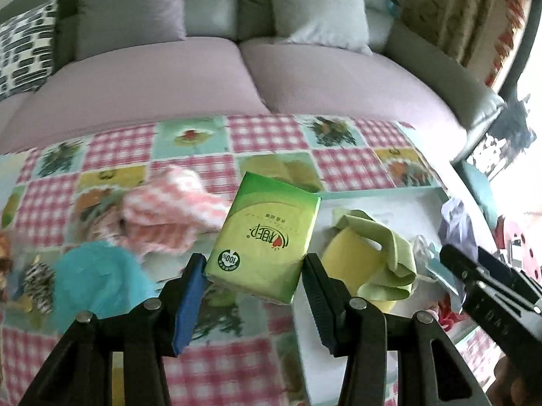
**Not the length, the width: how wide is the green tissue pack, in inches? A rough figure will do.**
2

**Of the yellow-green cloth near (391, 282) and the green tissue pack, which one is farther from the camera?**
yellow-green cloth

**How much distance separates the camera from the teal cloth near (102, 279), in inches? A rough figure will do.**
5

